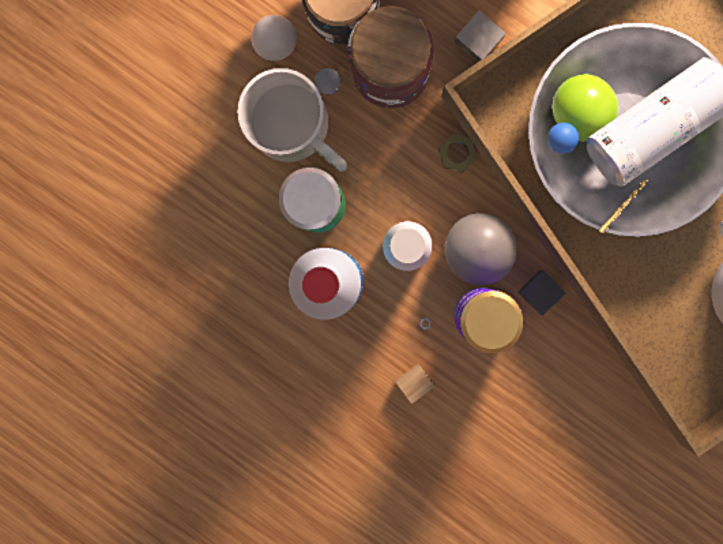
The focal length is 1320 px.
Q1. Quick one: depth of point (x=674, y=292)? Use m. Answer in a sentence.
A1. I'd say 1.25 metres.

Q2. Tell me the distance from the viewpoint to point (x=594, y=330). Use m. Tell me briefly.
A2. Around 1.25 metres.

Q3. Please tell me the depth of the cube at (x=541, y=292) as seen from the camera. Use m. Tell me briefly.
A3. 1.22 metres, roughly.

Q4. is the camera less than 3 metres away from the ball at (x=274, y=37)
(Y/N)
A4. Y

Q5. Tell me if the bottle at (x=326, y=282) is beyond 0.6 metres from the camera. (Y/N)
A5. Y

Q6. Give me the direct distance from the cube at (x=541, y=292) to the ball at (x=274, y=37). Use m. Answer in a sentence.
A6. It comes to 0.34 metres.

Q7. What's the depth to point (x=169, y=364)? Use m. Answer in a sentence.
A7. The camera is 1.26 metres from point (x=169, y=364).

